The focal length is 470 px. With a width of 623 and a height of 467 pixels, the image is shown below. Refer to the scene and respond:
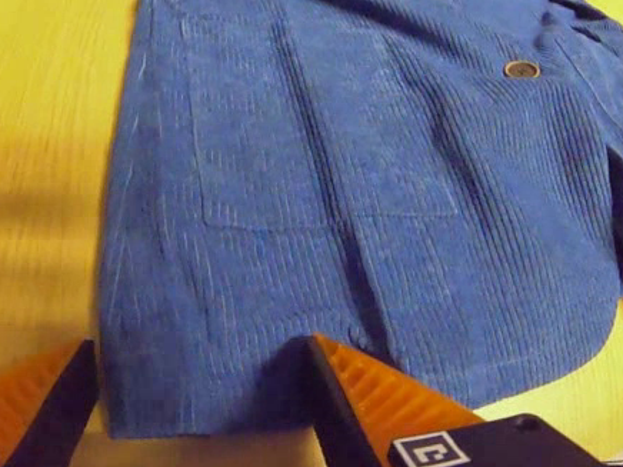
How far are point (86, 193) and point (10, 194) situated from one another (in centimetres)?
3.1

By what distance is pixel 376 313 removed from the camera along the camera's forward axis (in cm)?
14.4

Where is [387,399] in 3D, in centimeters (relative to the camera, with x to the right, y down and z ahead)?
(2.0, 4.5, 10.3)

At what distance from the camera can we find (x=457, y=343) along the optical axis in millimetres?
142

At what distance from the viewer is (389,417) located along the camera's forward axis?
0.310 feet

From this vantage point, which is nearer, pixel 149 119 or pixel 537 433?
pixel 537 433

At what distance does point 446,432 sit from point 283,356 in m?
0.065

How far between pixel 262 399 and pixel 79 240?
3.31 inches

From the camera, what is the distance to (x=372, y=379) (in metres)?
0.113

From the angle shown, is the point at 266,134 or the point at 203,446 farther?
the point at 266,134

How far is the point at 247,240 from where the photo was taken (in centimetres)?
15.0

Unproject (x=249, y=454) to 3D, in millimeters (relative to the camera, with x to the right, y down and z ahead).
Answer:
(-14, 76, 123)

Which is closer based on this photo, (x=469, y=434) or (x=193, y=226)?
(x=469, y=434)

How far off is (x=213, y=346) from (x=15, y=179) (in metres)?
0.102

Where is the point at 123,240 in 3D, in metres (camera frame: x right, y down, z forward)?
(-0.060, 0.003, 0.138)

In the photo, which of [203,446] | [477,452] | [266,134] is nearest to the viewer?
[477,452]

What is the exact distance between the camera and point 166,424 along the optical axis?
117 mm

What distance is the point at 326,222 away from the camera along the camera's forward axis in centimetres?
15.8

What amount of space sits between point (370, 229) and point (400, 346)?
0.046 metres

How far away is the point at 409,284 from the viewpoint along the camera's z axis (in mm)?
149

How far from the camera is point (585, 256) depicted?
168 mm

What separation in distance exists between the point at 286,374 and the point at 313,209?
6.4cm

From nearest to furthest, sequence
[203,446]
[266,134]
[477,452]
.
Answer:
[477,452] < [203,446] < [266,134]
